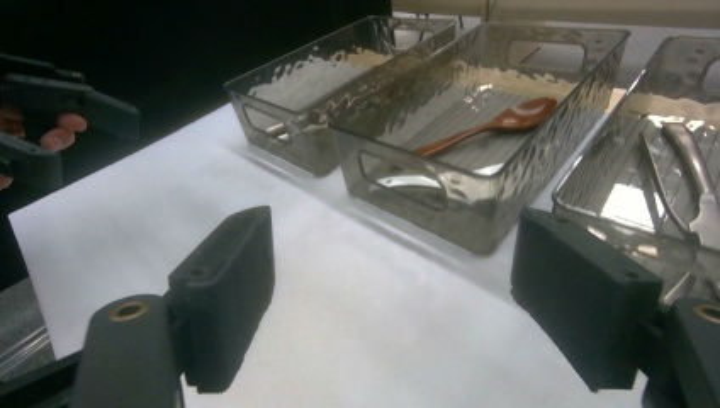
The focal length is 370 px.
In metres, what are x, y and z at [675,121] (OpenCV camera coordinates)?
(0.298, -0.078, 0.346)

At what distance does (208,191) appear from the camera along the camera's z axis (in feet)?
1.333

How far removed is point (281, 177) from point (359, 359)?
22.7 centimetres

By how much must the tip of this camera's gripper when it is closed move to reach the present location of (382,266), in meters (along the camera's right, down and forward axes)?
(0.009, 0.041, 0.172)

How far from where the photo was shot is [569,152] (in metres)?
0.330

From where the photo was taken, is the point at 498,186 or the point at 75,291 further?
the point at 75,291

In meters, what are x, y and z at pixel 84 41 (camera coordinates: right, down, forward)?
(-0.501, -0.296, 0.666)

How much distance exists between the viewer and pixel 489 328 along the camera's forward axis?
23.1 cm

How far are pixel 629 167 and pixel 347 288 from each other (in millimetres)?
259

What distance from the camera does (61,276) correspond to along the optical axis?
1.128ft

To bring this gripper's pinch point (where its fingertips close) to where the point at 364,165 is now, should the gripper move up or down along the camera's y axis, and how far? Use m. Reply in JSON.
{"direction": "up", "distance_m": 0.039}

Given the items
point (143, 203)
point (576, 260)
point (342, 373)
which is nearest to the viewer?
point (576, 260)

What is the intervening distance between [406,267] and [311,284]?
7.4 cm

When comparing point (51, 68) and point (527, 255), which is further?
point (51, 68)

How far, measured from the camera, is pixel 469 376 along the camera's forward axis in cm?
21.3

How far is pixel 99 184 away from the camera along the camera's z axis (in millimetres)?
458

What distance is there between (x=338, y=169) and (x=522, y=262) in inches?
12.20

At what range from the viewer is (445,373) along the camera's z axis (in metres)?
0.216

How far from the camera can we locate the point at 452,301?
25.0 cm

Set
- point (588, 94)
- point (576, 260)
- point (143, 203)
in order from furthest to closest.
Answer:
1. point (143, 203)
2. point (588, 94)
3. point (576, 260)

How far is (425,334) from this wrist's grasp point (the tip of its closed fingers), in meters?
0.150

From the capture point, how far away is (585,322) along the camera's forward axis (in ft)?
0.242

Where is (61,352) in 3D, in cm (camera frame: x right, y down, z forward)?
(-22.7, 11.3, 27.9)

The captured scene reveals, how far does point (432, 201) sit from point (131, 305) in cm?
25.7

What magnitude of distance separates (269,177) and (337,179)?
8.0cm

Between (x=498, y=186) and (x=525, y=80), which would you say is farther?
(x=525, y=80)

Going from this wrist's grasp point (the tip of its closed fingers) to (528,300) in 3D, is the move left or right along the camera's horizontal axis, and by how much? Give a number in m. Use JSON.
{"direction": "right", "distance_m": 0.034}
